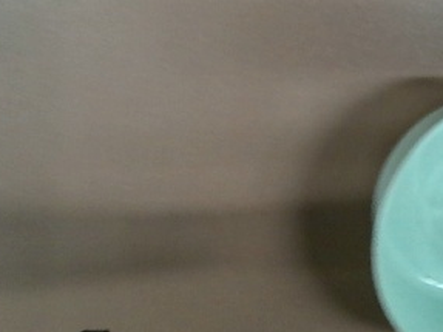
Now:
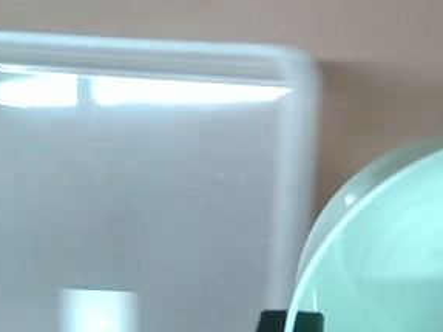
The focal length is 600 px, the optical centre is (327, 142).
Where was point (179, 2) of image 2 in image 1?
out of view
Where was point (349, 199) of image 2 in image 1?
moved
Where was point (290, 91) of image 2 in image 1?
out of view
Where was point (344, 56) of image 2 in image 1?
out of view
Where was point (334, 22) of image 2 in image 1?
out of view
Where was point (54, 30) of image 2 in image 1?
out of view
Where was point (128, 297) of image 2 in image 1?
out of view
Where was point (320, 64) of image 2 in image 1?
out of view
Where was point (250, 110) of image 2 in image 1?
out of view
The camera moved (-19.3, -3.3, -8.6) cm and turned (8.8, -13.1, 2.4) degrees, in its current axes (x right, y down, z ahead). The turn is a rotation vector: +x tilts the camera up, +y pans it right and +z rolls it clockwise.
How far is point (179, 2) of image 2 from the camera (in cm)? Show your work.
Same point in image 1: out of view, so can't triangulate
Estimated depth ≈ 32.5 cm
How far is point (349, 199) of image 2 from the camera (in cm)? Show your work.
Same point in image 1: it moved, so can't triangulate
Estimated depth ≈ 16.7 cm
